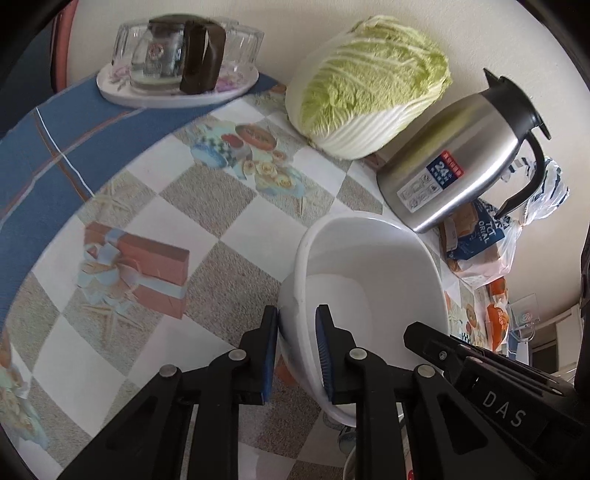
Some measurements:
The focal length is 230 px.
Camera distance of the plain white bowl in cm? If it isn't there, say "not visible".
The plain white bowl appears at a camera distance of 16.3 cm.

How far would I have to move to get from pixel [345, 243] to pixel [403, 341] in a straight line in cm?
Pixel [345, 243] and pixel [403, 341] sit about 8.3 cm from each other.

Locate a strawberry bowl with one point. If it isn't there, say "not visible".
not visible

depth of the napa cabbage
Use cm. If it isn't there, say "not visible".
The camera depth at the napa cabbage is 16.6 cm.

